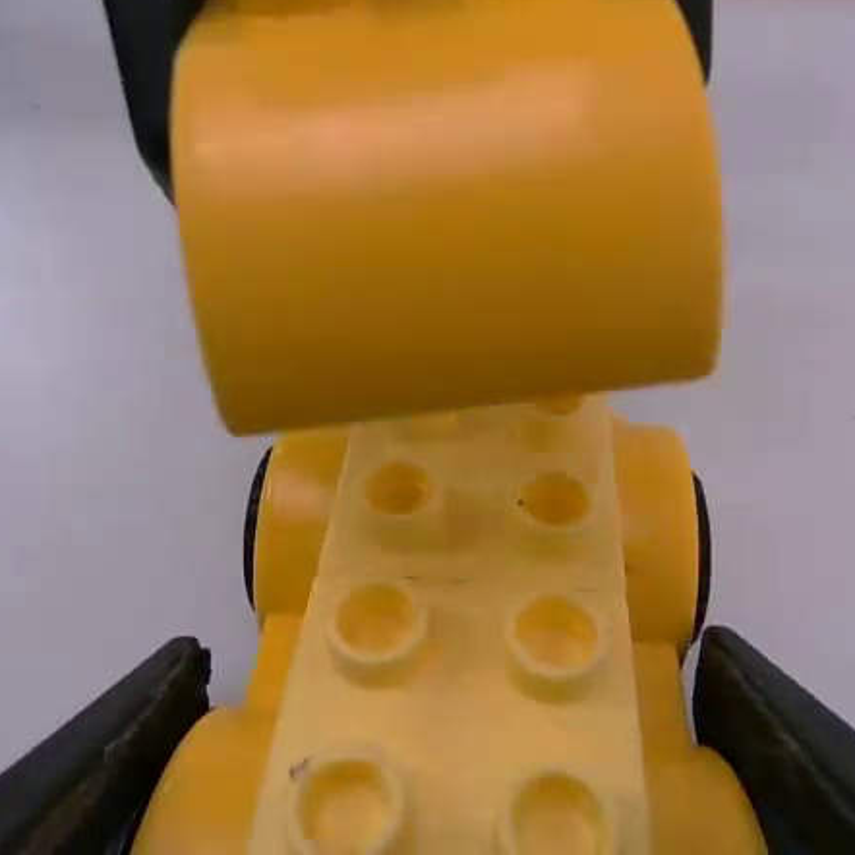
tool-frame move to the yellow block @ 445,173 (m; use signs: + is right and up and forward) = [-0.001, 0.065, -0.023]
